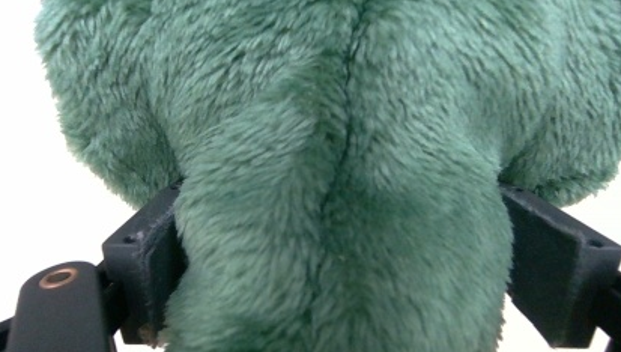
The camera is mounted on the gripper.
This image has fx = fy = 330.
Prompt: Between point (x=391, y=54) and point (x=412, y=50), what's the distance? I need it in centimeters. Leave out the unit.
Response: 0.5

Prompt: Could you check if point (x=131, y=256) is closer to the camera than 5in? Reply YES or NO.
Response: YES

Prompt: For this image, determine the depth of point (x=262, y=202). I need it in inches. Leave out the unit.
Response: 2.5

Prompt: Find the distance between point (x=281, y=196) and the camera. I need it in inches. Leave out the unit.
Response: 2.5

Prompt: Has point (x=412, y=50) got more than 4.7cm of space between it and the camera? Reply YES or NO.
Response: YES

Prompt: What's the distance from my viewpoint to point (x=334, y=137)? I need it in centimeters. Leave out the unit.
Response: 6.7

